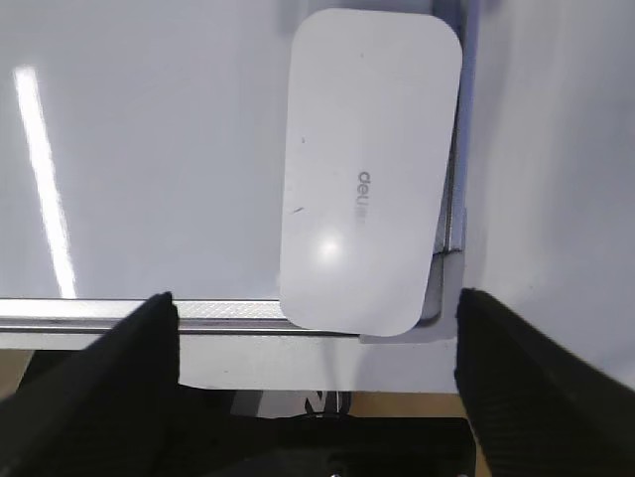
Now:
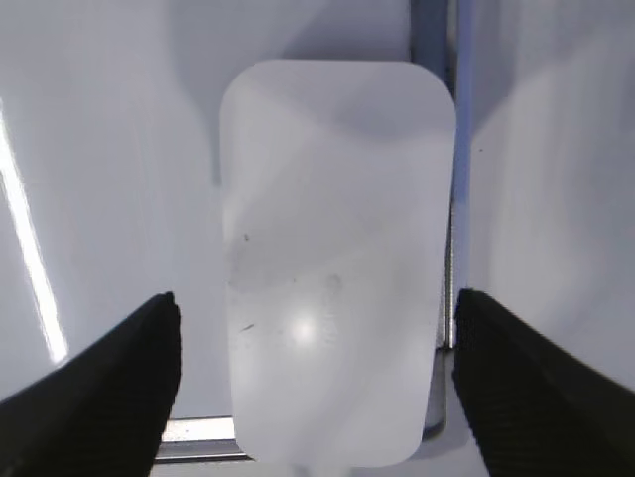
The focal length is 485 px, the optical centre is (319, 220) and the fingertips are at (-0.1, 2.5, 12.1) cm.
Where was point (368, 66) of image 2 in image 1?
[401, 18]
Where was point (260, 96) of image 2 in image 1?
[321, 36]
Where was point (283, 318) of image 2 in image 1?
[325, 204]
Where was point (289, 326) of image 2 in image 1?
[329, 211]
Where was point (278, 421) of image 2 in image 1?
[315, 291]
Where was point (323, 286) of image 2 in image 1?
[356, 180]
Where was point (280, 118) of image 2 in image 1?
[334, 53]
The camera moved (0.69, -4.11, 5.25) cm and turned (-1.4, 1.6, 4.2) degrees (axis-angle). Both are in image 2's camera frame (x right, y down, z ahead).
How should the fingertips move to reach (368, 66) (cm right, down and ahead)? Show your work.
Same point in image 1: (401, 18)
Lens distortion: small
With the camera's turn undone = (401, 18) rotated by (1.4, -1.6, -4.2) degrees = (372, 0)
Disparity in y = 0 − 66 = -66 px
Pixels from centre = 0 − 220 = -220 px
Depth = (focal length × move down − pixels from centre × move ahead) / disparity = (485 × (-4.11) − (-220) × 5.25) / (-66) = (-1993.35 − (-1155)) / (-66) = -838.35 / (-66) = 12.7 cm
Right of the camera = (x − centre x) × depth / focal length = (368 − 319) × 12.7 / 485 = 1.3 cm
Down from the camera = (y − centre y) × depth / focal length = (66 − 220) × 12.7 / 485 = -4.0 cm
Offset = (right, down, depth) − fingertips = (1.3, -4.0, 12.7) − (-0.1, 2.5, 12.1) = (1.4, -6.5, 0.6) cm
Would closing now pinch that exact spot? no
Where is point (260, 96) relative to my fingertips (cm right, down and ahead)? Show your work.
Same point in image 1: (321, 36)
Lens distortion: small
With the camera's turn undone = (321, 36) rotated by (1.4, -1.6, -4.2) degrees = (293, 23)
Disparity in y = 23 − 96 = -73 px
Pixels from centre = 23 − 220 = -197 px
Depth = (focal length × move down − pixels from centre × move ahead) / disparity = (485 × (-4.11) − (-197) × 5.25) / (-73) = (-1993.35 − (-1034.25)) / (-73) = -959.1 / (-73) = 13.1 cm
Right of the camera = (x − centre x) × depth / focal length = (260 − 319) × 13.1 / 485 = -1.6 cm
Down from the camera = (y − centre y) × depth / focal length = (96 − 220) × 13.1 / 485 = -3.3 cm
Offset = (right, down, depth) − fingertips = (-1.6, -3.3, 13.1) − (-0.1, 2.5, 12.1) = (-1.5, -5.8, 1.0) cm
Would closing now pinch that exact spot? no
